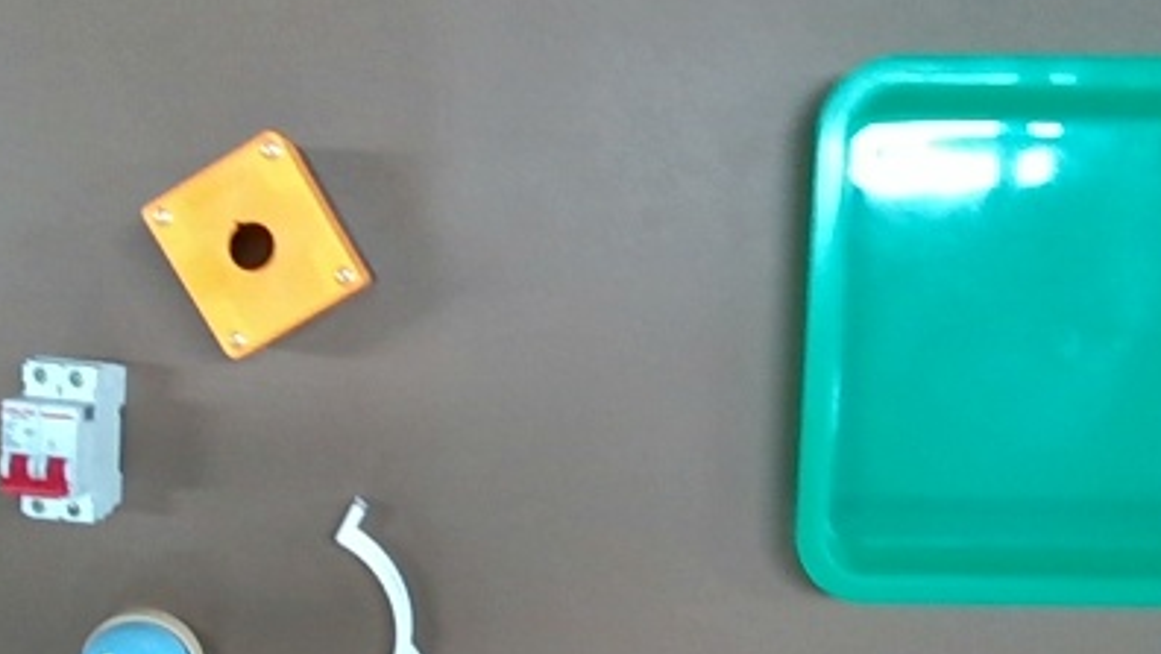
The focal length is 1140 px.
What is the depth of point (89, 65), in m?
0.56
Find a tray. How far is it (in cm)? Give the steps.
Location: (1124, 294)
Endpoints: (1116, 602), (1121, 59)
Span in pixels = √((1121 − 1116)² + (602 − 59)²) = 543 px
True span ≈ 26.3 cm
Depth = focal length × true span / span in pixels = 1140 × 26.3 / 543 = 55.2 cm
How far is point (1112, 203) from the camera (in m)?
0.56
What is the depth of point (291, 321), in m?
0.52
